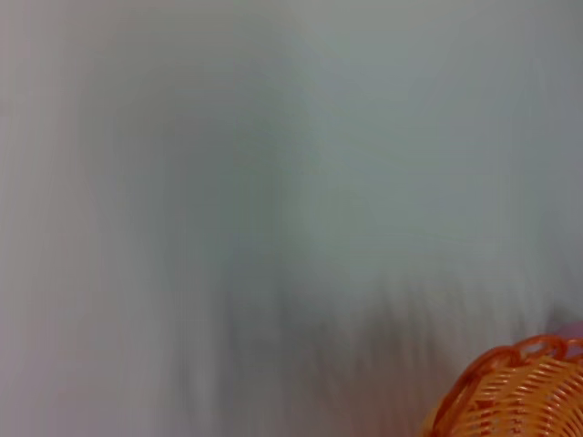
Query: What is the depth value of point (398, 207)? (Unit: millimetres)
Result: 326 mm.
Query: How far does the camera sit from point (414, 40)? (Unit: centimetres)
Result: 37.7 cm.
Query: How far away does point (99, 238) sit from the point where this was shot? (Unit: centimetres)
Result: 21.8 cm.
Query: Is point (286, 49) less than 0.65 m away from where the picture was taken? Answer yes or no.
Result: Yes.
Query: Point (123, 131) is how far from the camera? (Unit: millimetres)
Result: 237 mm.
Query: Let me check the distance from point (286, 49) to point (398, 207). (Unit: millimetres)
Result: 110 mm.
